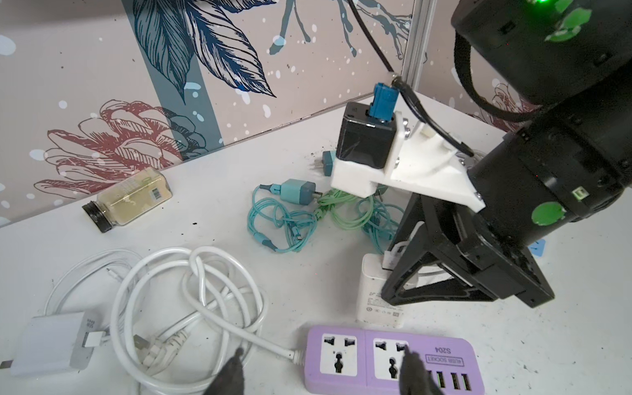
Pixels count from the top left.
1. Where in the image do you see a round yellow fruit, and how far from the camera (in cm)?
not in the image
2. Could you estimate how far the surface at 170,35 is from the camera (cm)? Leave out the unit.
46.9
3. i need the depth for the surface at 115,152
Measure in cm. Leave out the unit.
49.4
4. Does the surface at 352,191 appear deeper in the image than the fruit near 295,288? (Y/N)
no fruit in view
